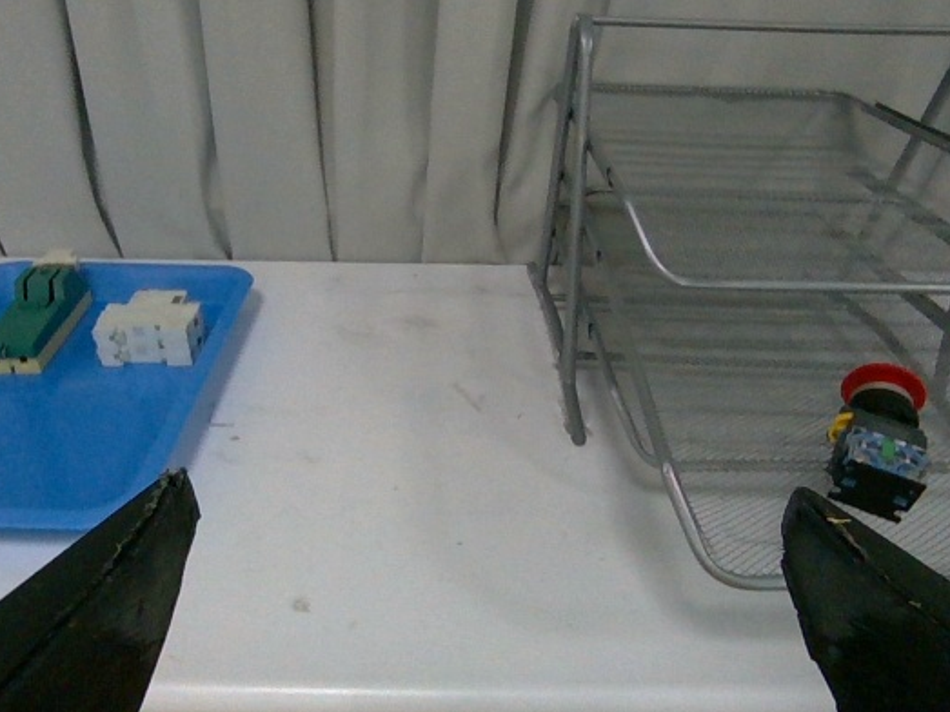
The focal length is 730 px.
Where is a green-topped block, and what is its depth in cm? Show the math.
Position in the image: (31, 313)
Endpoints: (9, 304), (64, 341)
Span in the image = √((64 − 9)² + (341 − 304)²) = 66 px
Actual span ≈ 5.3 cm
Depth = focal length × actual span ÷ span in the image = 730 × 5.3 ÷ 66 = 58.6 cm
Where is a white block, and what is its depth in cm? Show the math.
Position in the image: (151, 333)
Endpoints: (95, 327), (204, 327)
Span in the image = 204 − 95 = 109 px
Actual span ≈ 8.1 cm
Depth = focal length × actual span ÷ span in the image = 730 × 8.1 ÷ 109 = 54.2 cm
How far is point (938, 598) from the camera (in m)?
0.075
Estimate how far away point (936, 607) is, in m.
0.074
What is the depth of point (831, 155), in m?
0.654
